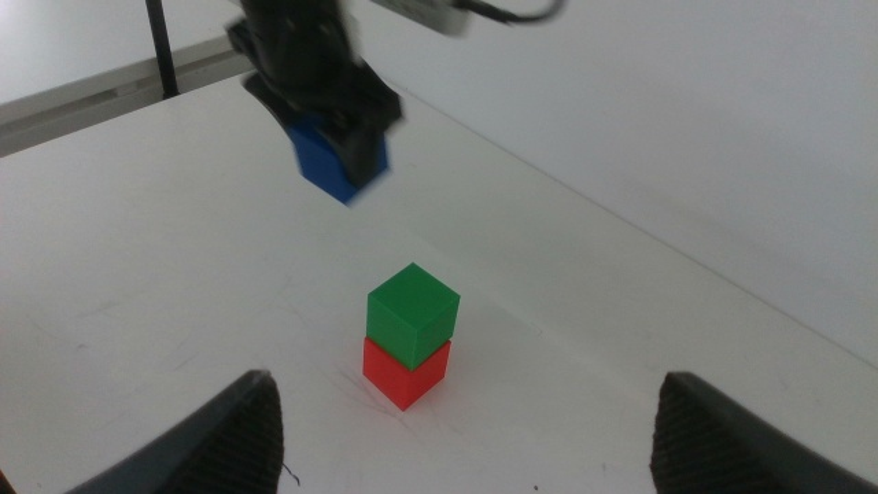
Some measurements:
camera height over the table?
46.9 centimeters
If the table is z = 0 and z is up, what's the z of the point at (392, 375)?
3.7 centimeters
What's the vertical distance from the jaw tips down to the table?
36.3 centimeters
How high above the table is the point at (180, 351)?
0.0 centimeters
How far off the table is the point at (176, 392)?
0.0 centimeters
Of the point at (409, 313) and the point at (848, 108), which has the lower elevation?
the point at (409, 313)
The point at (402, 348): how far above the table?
7.9 centimeters
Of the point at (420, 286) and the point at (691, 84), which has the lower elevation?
the point at (420, 286)
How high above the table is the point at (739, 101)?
18.7 centimeters
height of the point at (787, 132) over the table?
18.1 centimeters
